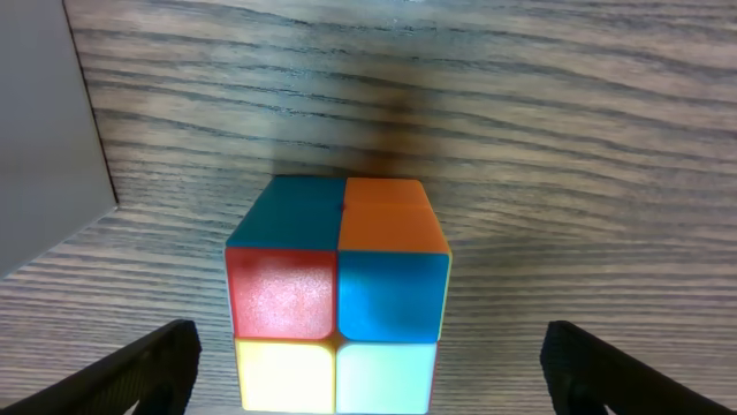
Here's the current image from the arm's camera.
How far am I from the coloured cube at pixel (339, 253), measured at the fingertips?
1.1 in
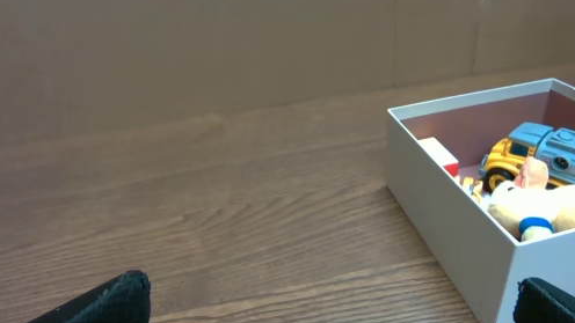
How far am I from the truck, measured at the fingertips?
12.2 in
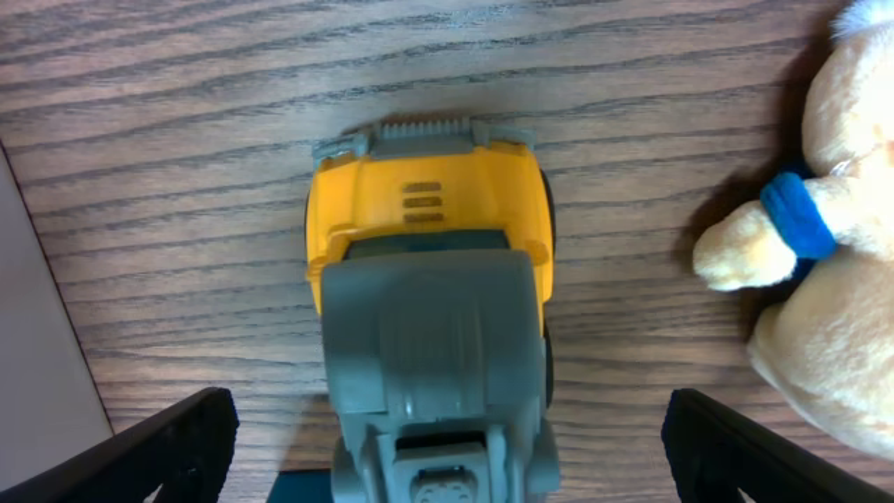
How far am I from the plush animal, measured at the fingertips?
3.7 in
